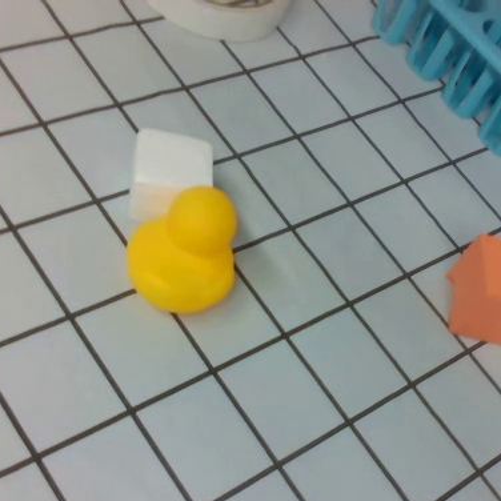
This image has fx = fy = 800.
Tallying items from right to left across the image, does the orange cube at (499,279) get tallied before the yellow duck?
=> yes
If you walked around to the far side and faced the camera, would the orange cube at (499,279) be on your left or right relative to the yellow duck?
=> left
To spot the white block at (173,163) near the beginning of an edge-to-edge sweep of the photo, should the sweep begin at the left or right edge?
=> left
